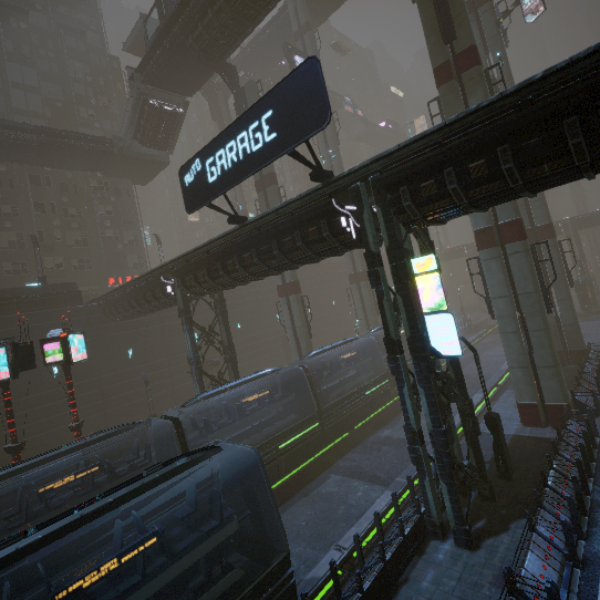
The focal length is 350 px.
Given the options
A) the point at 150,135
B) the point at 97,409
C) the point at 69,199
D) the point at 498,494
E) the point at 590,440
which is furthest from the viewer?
the point at 69,199

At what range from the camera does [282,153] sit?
411 inches

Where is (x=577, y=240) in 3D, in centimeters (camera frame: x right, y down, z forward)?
(3974, -865, 5191)

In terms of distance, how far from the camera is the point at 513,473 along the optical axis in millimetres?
14525

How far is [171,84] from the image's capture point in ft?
96.2

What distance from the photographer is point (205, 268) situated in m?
18.0

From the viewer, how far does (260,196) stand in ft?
95.7

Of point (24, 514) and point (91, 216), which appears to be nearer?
point (24, 514)

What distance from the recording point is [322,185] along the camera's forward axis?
448 inches

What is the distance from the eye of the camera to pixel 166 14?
2445 centimetres

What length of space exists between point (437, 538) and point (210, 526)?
25.2ft

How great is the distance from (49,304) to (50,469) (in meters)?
18.4

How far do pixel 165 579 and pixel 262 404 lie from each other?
1137 centimetres

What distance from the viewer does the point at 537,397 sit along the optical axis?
1840cm

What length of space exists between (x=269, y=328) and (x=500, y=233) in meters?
29.5

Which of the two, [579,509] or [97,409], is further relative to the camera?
[97,409]

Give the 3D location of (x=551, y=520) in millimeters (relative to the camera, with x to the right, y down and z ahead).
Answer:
(7467, 6527, 11213)

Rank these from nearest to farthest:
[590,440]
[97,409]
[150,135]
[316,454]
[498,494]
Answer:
[498,494] < [590,440] < [316,454] < [97,409] < [150,135]

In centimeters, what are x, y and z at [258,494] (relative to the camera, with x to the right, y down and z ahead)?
(-116, 530, 1002)

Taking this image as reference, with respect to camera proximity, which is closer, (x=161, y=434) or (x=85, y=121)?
(x=161, y=434)

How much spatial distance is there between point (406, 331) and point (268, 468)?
35.4ft

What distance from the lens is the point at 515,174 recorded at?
8824mm

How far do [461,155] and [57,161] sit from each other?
3648 centimetres
